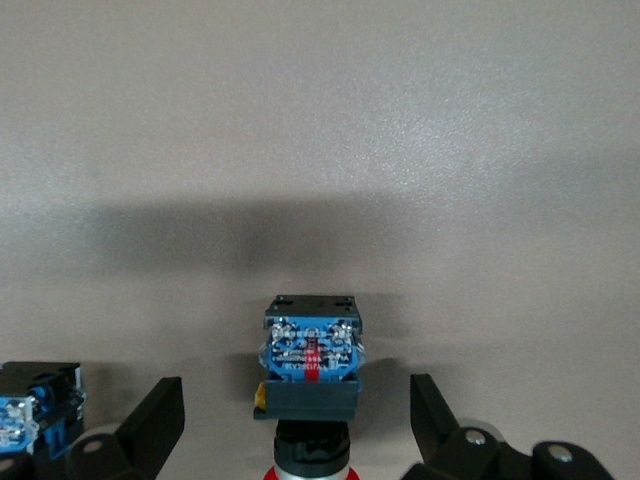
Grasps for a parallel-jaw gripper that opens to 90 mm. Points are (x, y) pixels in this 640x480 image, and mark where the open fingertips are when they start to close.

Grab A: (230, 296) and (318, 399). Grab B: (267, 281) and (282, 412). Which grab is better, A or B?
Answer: B

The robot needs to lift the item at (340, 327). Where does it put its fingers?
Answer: [[240, 347], [388, 350]]

